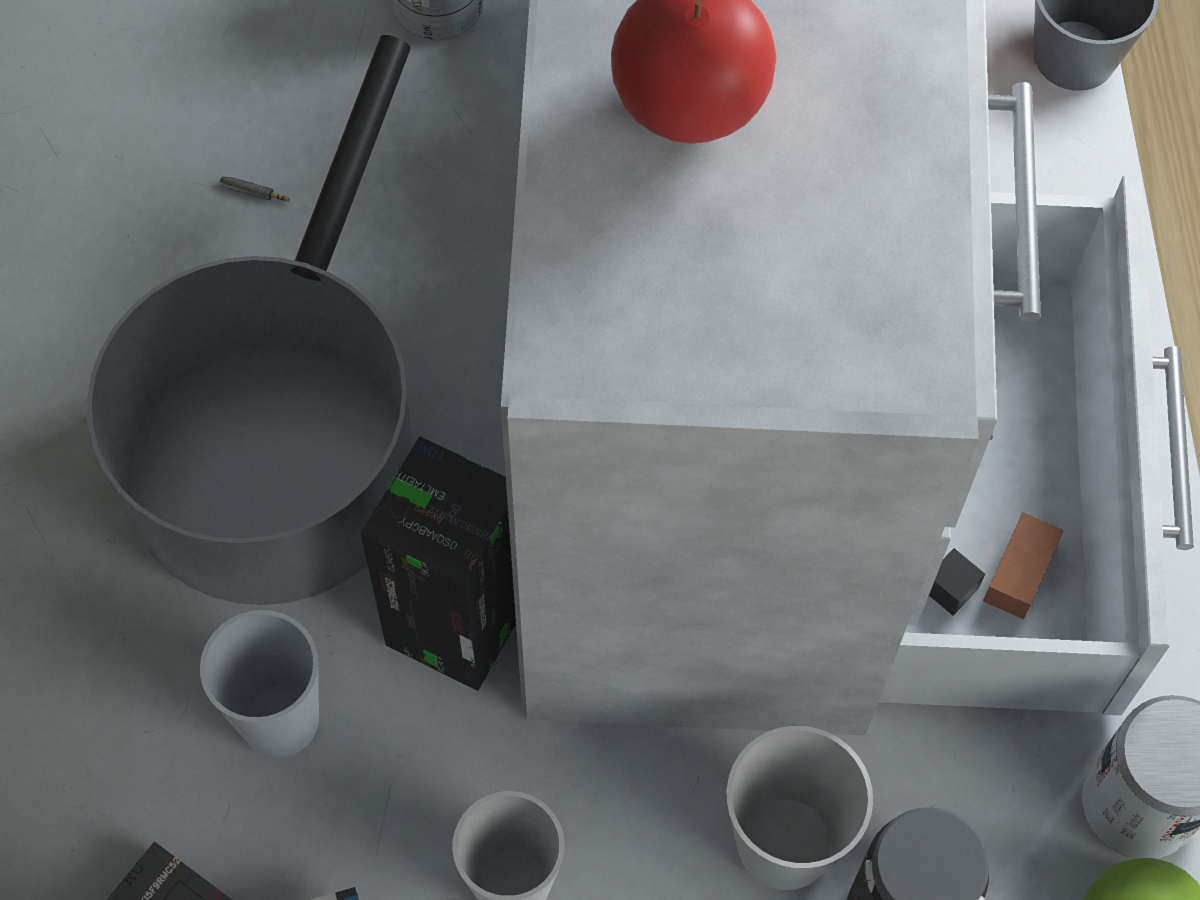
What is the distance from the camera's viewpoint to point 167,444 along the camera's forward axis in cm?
154.3

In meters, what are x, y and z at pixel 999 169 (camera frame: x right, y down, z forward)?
(0.287, -0.201, 1.643)

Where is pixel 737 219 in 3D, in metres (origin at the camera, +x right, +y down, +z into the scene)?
(0.066, -0.111, 1.101)

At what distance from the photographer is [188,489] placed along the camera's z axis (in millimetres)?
1529

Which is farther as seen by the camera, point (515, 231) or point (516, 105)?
point (516, 105)

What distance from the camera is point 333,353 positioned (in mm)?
1570

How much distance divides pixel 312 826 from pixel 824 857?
12.66 inches

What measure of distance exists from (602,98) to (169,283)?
44.3 cm

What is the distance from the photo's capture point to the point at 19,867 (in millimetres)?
1426

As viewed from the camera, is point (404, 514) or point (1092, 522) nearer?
point (404, 514)

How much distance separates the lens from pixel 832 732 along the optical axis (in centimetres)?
146.4

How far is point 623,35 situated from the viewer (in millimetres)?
1077

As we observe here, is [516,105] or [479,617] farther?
[516,105]

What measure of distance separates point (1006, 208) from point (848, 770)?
39.2 cm

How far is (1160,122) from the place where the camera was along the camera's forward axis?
2440mm

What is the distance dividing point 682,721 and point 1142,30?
587mm

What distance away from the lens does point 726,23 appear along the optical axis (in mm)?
1063
